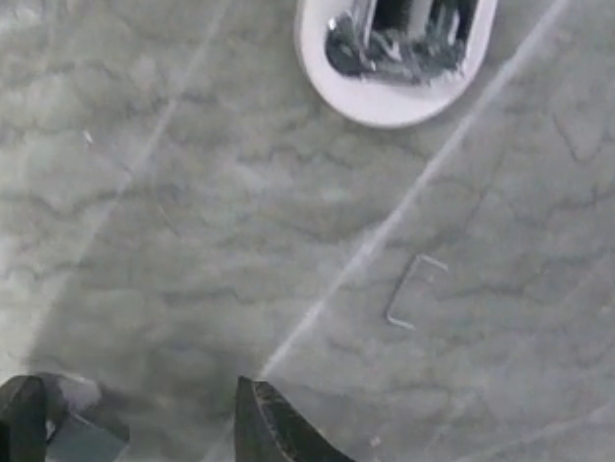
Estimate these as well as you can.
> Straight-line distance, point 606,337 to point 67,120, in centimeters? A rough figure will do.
10
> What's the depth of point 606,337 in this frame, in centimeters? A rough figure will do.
16
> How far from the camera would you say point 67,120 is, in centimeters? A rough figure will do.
13
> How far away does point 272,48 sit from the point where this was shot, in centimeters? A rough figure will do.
13
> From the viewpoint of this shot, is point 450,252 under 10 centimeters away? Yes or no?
no
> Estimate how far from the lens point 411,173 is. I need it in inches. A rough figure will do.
6
